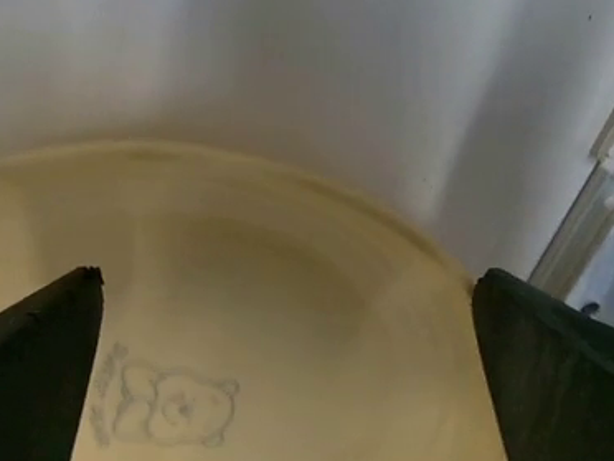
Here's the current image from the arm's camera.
* **tan plate (x, y):** (253, 361)
* **pixel (472, 134) z distance from camera:** 16 cm
